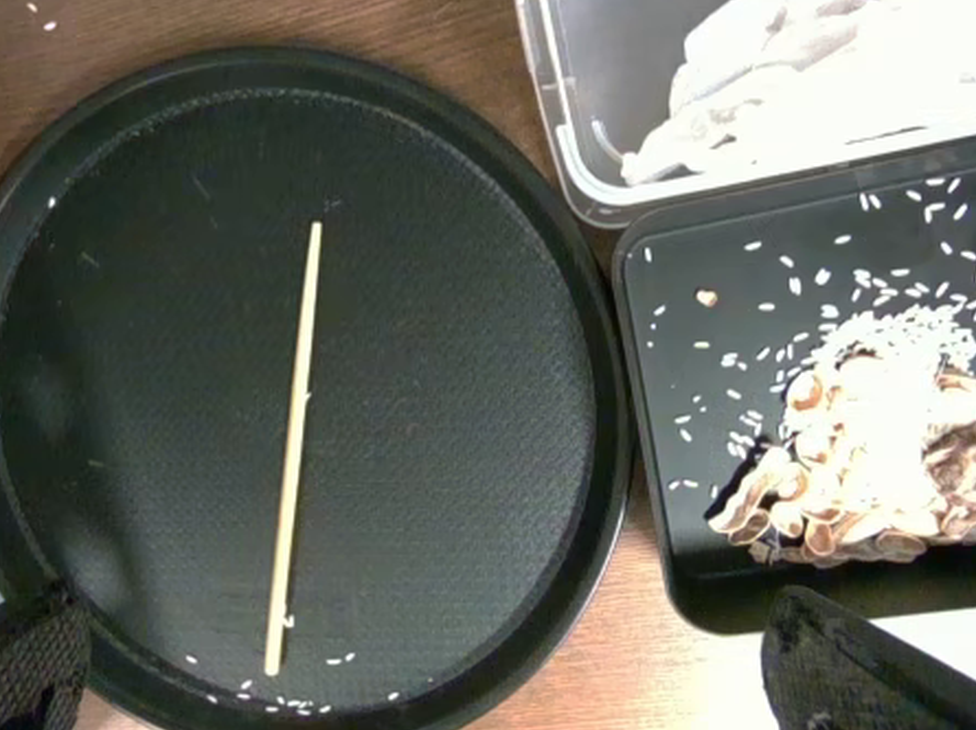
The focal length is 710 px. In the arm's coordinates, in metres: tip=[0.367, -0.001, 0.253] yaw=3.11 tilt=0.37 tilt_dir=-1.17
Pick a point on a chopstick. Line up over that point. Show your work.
Chopstick: pixel (312, 253)
Spot straight below the gripper: (507, 382)
Gap right in the image ~ -0.097 m
Gap up in the image ~ 0.063 m
Image right, in the arm's axes = (cos(yaw), sin(yaw)) = (cos(3.11), sin(3.11)) = (-1.000, 0.032)
Image up, in the arm's axes = (-sin(yaw), cos(yaw)) = (-0.032, -1.000)
Move = gap right * image right + gap up * image up = -0.097 * (-1.000, 0.032) + 0.063 * (-0.032, -1.000) = (0.095, -0.066) m
New position = tip + move = (0.367, -0.001) + (0.095, -0.066) = (0.462, -0.067) m
Length of the move = sqrt(0.095**2 + (-0.066)**2) = 0.116 m
Already lined up (within 0.02 m)? 0.116 >= 0.02, so no
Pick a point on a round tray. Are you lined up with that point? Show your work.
Round tray: pixel (128, 292)
Spot straight below the gripper: (507, 382)
Gap right in the image ~ -0.200 m
Gap up in the image ~ 0.043 m
Image right, in the arm's axes = (cos(yaw), sin(yaw)) = (cos(3.11), sin(3.11)) = (-1.000, 0.032)
Image up, in the arm's axes = (-sin(yaw), cos(yaw)) = (-0.032, -1.000)
Move = gap right * image right + gap up * image up = -0.200 * (-1.000, 0.032) + 0.043 * (-0.032, -1.000) = (0.199, -0.049) m
New position = tip + move = (0.367, -0.001) + (0.199, -0.049) = (0.566, -0.050) m
Length of the move = sqrt(0.199**2 + (-0.049)**2) = 0.205 m
Lined up (within 0.02 m)? 0.205 >= 0.02, so no
